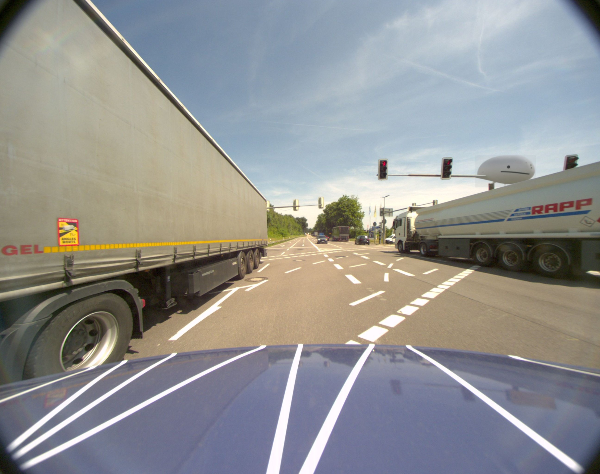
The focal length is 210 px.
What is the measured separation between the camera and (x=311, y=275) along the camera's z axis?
9327 millimetres

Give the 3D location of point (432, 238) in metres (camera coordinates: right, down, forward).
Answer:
(8.98, -0.05, 14.45)

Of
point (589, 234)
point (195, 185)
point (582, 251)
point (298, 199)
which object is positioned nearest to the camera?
point (195, 185)

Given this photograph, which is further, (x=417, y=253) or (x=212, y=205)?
(x=417, y=253)

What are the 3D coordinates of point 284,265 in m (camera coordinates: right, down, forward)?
(-0.97, 1.51, 12.24)

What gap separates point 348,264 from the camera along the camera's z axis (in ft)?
42.5

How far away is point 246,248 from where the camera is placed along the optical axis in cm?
826

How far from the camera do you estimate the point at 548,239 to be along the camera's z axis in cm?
695

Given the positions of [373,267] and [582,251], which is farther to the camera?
[373,267]

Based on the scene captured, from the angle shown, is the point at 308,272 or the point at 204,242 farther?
the point at 308,272

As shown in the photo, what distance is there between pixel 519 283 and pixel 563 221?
2.29 meters

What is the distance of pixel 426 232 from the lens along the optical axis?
14.5 meters

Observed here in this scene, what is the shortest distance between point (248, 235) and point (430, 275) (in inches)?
309

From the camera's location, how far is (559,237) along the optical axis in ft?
21.7

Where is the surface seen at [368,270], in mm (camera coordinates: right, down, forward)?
(3284, 1524, 10333)

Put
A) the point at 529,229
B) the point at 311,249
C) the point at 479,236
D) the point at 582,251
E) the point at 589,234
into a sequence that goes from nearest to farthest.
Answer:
the point at 589,234, the point at 582,251, the point at 529,229, the point at 479,236, the point at 311,249

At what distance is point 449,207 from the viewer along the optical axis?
1213cm

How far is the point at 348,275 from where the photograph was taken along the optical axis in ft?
30.4

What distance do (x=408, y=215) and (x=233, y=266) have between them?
50.0 feet

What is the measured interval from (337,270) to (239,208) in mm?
5732

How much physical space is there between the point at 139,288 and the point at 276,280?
4675mm

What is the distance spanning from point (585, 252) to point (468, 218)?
4465 millimetres

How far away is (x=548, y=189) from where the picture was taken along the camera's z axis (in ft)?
23.2
